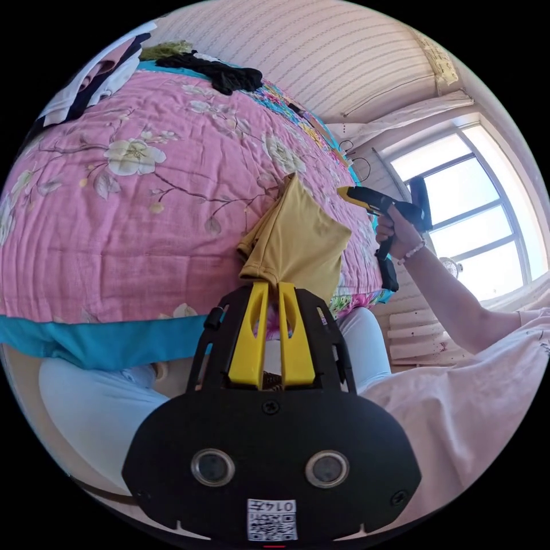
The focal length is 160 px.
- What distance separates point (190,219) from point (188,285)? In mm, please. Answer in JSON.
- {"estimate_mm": 99}
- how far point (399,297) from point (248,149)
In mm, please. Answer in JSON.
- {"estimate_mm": 2089}
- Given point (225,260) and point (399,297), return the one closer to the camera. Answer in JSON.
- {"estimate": "point (225,260)"}
